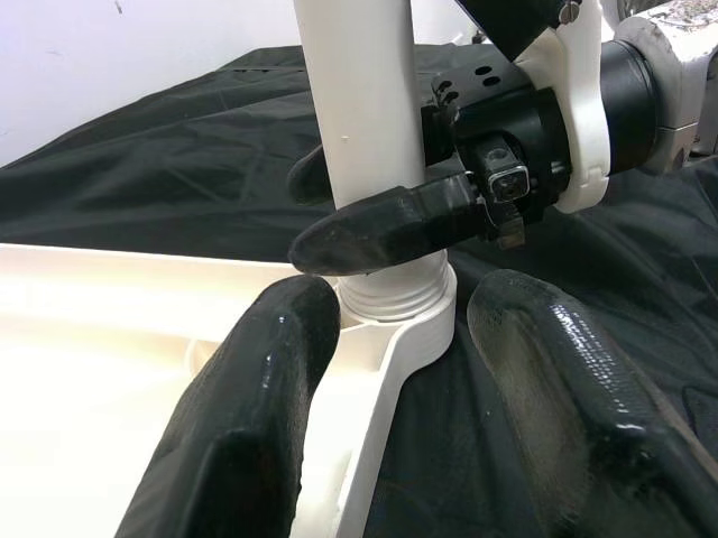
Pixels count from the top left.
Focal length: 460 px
Taking the spot at pixel (303, 369) as the closer one, how much farther is the corner socket at (404, 308)? Answer: 10.8cm.
Depth of the spot at pixel (288, 299) from the viewer? Answer: 8.1cm.
Could you estimate how far the spot at pixel (563, 388) is from the camera? Answer: 6.2cm.
Checking: how far is the spot at pixel (407, 28) from my camera right now? Answer: 13.5cm.
Give me the difference in range between the spot at pixel (130, 80) and the spot at pixel (413, 45), the first being farther. Answer: 39.4cm.
